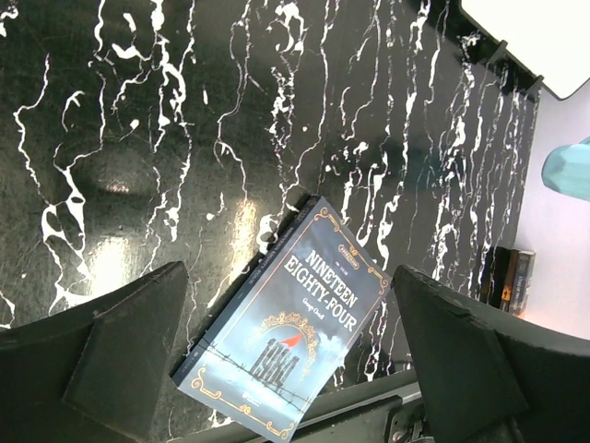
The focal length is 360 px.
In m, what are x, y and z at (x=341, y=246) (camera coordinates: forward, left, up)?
(0.373, -0.047, -0.023)

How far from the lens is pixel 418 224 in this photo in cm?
48.1

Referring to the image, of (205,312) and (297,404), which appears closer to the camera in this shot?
(205,312)

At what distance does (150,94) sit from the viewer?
0.848 ft

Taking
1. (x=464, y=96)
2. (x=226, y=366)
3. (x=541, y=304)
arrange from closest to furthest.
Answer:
(x=226, y=366) → (x=464, y=96) → (x=541, y=304)

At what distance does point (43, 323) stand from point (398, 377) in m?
0.512

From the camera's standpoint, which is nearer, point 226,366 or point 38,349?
point 38,349

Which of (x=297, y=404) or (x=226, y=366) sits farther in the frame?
(x=297, y=404)

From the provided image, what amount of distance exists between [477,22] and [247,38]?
0.334 m

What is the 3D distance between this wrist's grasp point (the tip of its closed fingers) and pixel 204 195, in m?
0.168

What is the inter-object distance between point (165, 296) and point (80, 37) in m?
0.201

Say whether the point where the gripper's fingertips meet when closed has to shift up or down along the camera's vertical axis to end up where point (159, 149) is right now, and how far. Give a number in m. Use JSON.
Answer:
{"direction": "up", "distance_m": 0.075}

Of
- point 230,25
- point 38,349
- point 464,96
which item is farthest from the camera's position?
point 464,96

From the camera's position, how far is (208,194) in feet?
0.973

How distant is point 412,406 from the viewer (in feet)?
1.727

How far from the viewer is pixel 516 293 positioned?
63.6 cm

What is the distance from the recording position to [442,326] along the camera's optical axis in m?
0.103

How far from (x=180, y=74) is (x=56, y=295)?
0.180 m

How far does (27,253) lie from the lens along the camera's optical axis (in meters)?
0.227

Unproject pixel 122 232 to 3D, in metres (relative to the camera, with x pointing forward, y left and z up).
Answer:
(0.260, 0.127, -0.005)

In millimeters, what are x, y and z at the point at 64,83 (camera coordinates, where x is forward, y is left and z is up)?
(227, 148, 90)

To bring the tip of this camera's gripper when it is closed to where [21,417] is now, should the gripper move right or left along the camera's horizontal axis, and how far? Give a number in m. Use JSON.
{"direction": "left", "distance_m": 0.046}

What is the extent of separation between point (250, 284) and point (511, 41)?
0.503m

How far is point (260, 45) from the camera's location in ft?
1.004

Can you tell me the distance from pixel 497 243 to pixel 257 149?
1.699 ft

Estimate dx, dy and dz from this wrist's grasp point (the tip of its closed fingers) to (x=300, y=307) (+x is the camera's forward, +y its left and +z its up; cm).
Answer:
(20.2, -0.6, -6.1)

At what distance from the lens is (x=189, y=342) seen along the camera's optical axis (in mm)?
304
